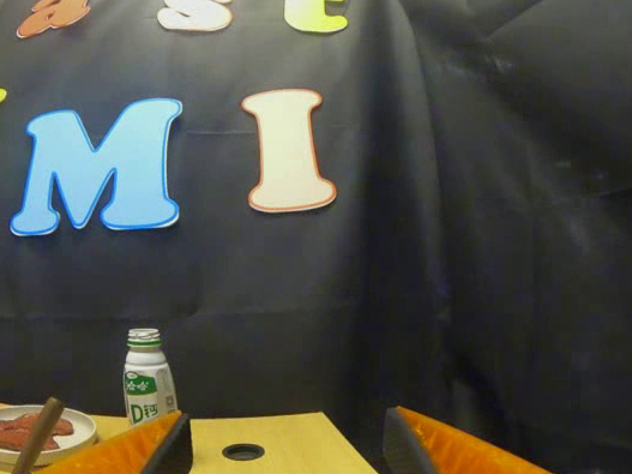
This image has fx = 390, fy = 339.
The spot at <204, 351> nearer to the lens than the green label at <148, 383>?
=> No
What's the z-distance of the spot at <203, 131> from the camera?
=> 28.9in
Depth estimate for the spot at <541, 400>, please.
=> 20.6in
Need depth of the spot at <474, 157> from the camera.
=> 28.3in
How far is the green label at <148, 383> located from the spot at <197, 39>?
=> 32.9in
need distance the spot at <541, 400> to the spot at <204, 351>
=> 23.4in
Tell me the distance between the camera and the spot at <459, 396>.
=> 27.9in
